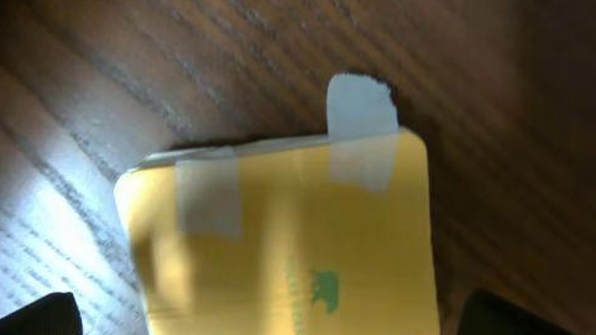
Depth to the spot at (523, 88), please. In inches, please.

4.7 in

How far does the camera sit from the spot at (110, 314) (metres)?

0.125 m

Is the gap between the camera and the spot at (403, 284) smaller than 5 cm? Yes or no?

no

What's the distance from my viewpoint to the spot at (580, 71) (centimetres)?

12.0 cm

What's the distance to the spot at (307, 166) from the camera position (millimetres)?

102 mm

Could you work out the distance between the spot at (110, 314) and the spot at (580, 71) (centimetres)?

16.0 cm

